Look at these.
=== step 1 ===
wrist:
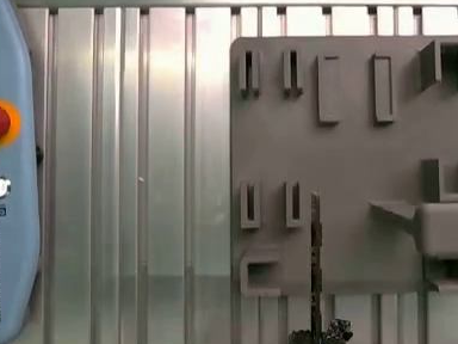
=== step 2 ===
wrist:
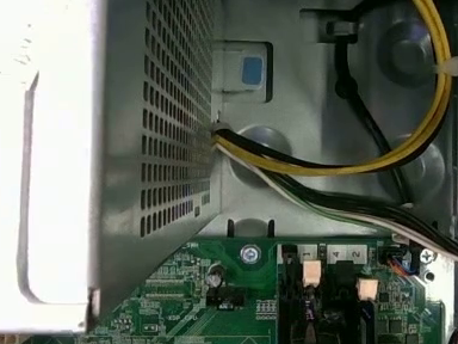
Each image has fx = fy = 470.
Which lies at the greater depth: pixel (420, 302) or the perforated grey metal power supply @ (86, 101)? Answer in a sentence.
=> Of pixel (420, 302) and the perforated grey metal power supply @ (86, 101), the one sitting further away is pixel (420, 302).
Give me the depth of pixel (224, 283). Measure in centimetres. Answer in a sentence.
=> From the viewpoint of this photo, pixel (224, 283) is 19.4 cm away.
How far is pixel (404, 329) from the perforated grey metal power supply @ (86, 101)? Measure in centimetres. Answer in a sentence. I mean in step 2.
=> Between pixel (404, 329) and the perforated grey metal power supply @ (86, 101), the distance is 17.7 cm.
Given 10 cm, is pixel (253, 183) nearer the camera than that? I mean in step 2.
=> no
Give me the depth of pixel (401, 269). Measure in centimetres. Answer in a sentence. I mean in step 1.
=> The z-distance from the camera to pixel (401, 269) is 38.5 cm.
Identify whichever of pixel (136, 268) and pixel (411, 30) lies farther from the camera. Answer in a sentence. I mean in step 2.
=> In terms of distance to the camera, between pixel (136, 268) and pixel (411, 30) the larger belongs to pixel (411, 30).
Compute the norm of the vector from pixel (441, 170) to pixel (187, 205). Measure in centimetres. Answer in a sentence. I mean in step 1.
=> The Euclidean distance from pixel (441, 170) to pixel (187, 205) measures 20.8 cm.
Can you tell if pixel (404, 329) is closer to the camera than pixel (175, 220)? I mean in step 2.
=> no
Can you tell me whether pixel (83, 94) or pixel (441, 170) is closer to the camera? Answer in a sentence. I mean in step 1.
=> Of pixel (441, 170) and pixel (83, 94), the one nearer the lens is pixel (441, 170).
